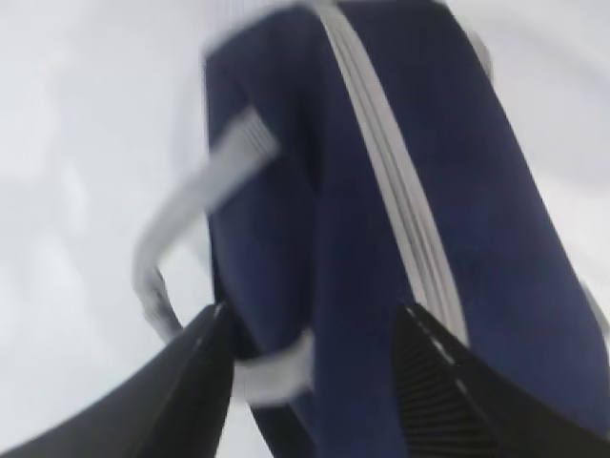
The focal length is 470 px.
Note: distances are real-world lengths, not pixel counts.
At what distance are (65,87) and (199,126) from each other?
0.374 ft

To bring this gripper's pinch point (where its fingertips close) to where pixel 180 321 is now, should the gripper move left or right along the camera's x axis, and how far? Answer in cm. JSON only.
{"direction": "left", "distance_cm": 9.2}

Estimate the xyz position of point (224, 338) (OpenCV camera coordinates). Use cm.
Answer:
(-1.8, 2.8, 10.6)

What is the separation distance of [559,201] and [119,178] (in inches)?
14.22

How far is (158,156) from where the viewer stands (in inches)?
14.86

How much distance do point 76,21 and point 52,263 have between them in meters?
0.211

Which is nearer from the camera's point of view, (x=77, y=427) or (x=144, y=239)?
(x=77, y=427)

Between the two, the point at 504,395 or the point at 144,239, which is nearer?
the point at 504,395

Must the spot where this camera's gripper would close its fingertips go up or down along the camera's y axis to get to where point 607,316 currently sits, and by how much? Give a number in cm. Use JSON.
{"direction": "down", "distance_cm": 4.9}

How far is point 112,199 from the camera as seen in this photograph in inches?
14.34

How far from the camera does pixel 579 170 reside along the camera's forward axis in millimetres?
408

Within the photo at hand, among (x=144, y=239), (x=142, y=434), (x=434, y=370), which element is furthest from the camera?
(x=144, y=239)

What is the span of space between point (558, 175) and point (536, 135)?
0.039 m

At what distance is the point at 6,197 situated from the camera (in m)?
0.358

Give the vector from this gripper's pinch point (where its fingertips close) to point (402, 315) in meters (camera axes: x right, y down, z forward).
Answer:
(0.020, -0.008, -0.011)

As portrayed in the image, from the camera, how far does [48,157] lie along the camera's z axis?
36.9 centimetres

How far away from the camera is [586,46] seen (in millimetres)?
446

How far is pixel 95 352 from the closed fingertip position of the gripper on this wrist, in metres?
0.267

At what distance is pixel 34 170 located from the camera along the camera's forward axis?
1.199ft

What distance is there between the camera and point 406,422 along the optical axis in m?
0.107

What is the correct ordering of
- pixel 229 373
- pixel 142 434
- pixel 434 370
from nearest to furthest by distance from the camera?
pixel 142 434 < pixel 434 370 < pixel 229 373

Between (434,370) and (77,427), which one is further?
(434,370)

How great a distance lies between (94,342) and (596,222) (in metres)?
0.405

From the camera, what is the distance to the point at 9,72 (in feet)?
1.269

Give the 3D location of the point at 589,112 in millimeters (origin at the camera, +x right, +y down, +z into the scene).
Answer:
(256, -91, 426)

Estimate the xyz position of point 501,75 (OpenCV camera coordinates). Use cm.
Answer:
(17.9, -12.5, 42.9)

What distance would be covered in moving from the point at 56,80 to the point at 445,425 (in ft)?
1.343
